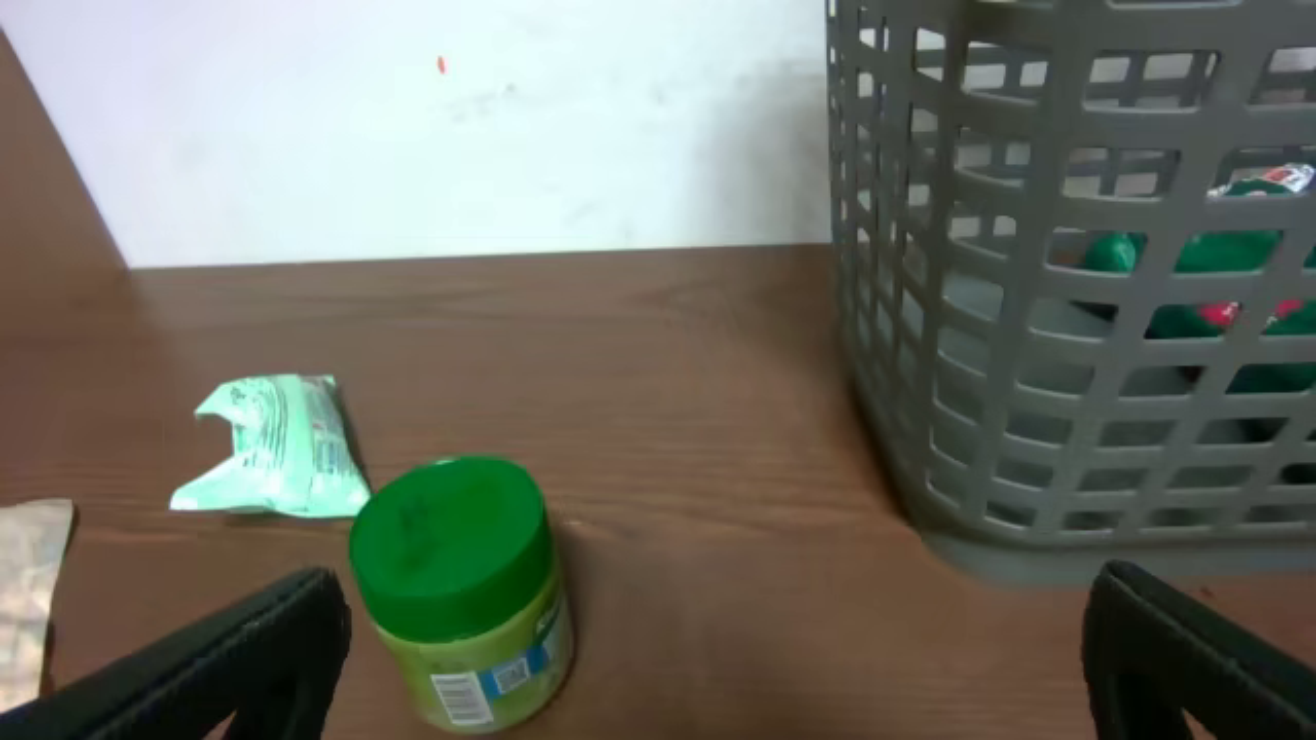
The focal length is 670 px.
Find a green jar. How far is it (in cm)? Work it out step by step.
Position in the image: (449, 547)
Edges: (377, 626), (558, 566)
Apparent span = √((558 - 377)² + (626 - 566)²) = 191 px
Actual span ≈ 6.1 cm
Depth = focal length · actual span / apparent span = 670 · 6.1 / 191 = 21.4 cm
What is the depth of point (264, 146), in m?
0.588
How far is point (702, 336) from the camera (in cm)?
49.2
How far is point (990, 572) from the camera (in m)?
0.296
